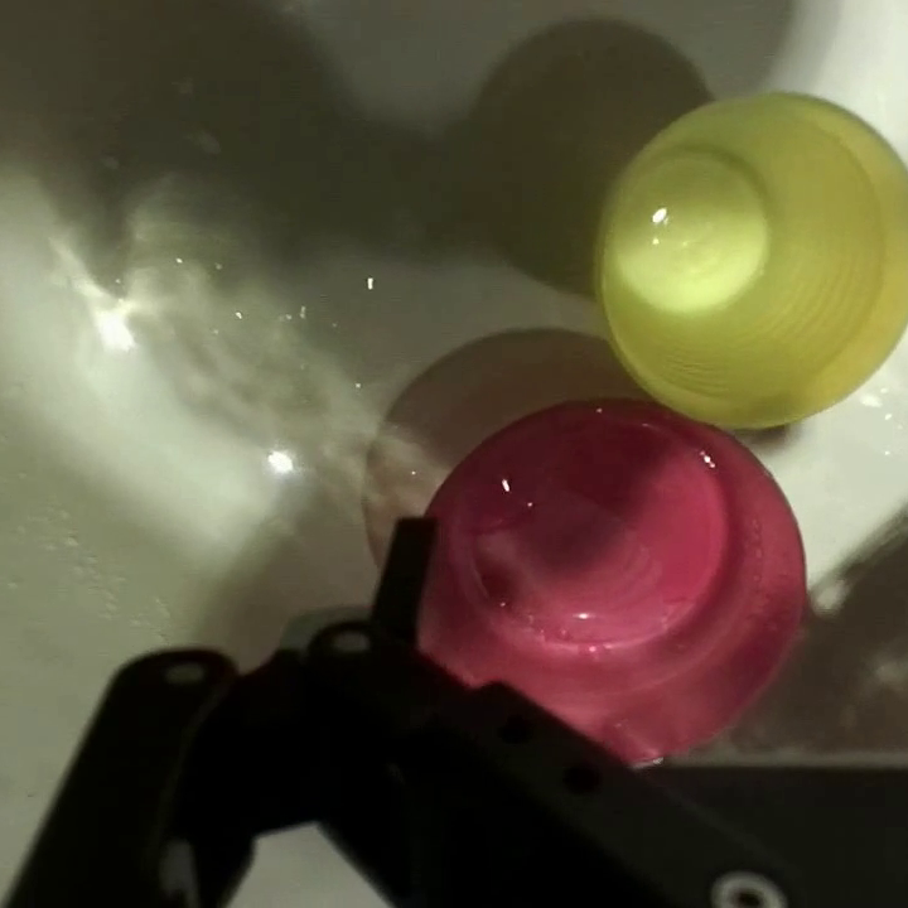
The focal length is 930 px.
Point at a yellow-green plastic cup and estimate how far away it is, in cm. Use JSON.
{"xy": [762, 250], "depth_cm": 28.6}
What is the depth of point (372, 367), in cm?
30.4
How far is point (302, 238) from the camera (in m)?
0.290
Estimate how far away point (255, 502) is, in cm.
31.3
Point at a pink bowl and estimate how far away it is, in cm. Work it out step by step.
Position in the image: (617, 571)
Endpoints: (445, 484), (787, 651)
Size in the image = sqrt((787 - 445)**2 + (651 - 484)**2) = 381 px
Physical size ~ 11.8 cm
Distance = focal length * physical size / size in the image = 930 * 11.8 / 381 = 28.8 cm
